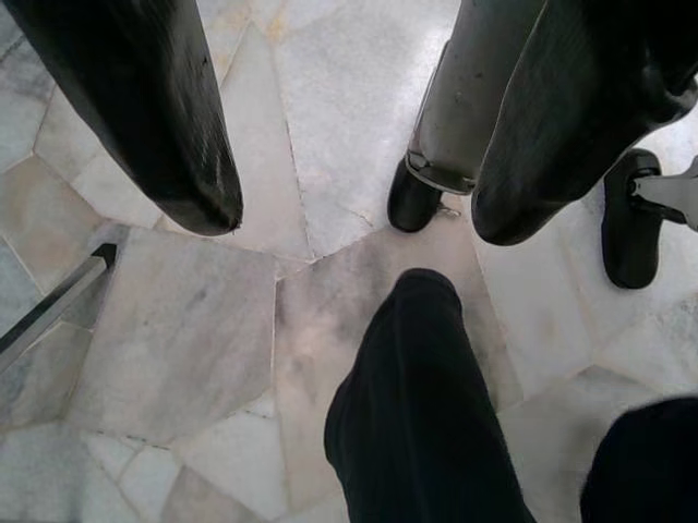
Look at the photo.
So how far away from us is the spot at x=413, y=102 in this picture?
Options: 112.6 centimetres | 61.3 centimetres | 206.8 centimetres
61.3 centimetres

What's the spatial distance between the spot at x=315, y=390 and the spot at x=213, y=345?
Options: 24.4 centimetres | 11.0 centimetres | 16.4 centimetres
16.4 centimetres

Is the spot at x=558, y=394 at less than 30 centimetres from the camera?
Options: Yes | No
No

